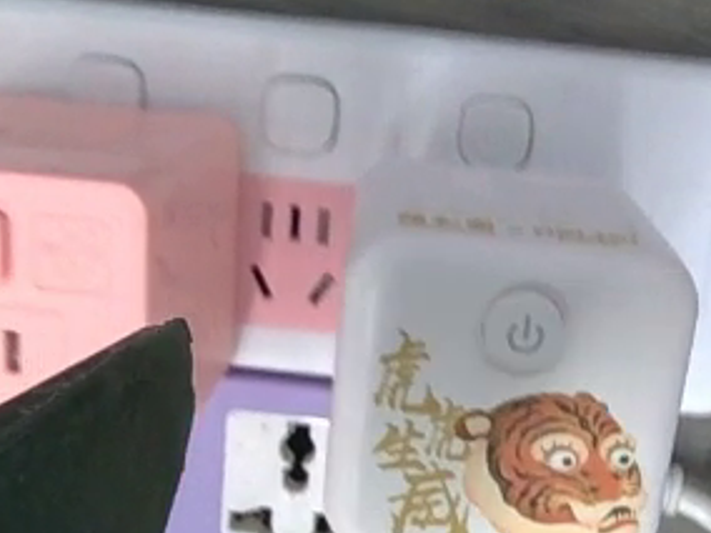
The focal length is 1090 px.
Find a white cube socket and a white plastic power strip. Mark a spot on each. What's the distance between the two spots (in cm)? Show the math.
White cube socket: at (516, 284), depth ≈ 17.7 cm
White plastic power strip: at (346, 96), depth ≈ 23.0 cm
Offset across the image ≈ 5.2 cm
Depth offset = 23.0 - 17.7 = 5.3 cm
Distance = √(offset across the image² + depth offset²) = √(5.2² + 5.3²) = 7.4 cm
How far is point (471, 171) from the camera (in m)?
0.223
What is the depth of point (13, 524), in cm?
9.9
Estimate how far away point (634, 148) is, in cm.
23.3
